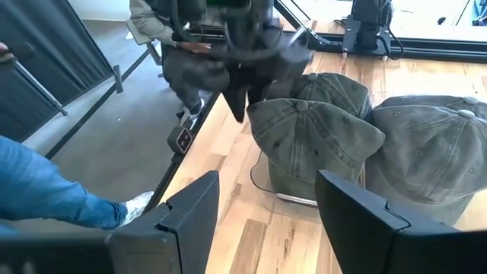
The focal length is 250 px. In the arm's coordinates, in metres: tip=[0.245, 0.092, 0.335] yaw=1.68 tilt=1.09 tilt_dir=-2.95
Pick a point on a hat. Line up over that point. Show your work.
Hat: at (316, 130)
Spot straight below the gripper: below the picture
Gap right in the picture ≈ 0.055 m
Gap up in the picture ≈ 0.161 m
Picture right, in the arm's axes = (cos(yaw), sin(yaw)) = (cos(1.68), sin(1.68)) = (-0.109, 0.994)
Picture up, in the arm's axes = (-sin(yaw), cos(yaw)) = (-0.994, -0.109)
Move = gap right · picture right + gap up · picture up = 0.055 · (-0.109, 0.994) + 0.161 · (-0.994, -0.109) = (-0.166, 0.037) m
Goal = tip + move = (0.245, 0.092) + (-0.166, 0.037) = (0.079, 0.129) m
Distance to move = √((-0.166)² + 0.037²) = 0.170 m
Lined up before the move (within 0.02 m)? 0.170 ≥ 0.02, so no
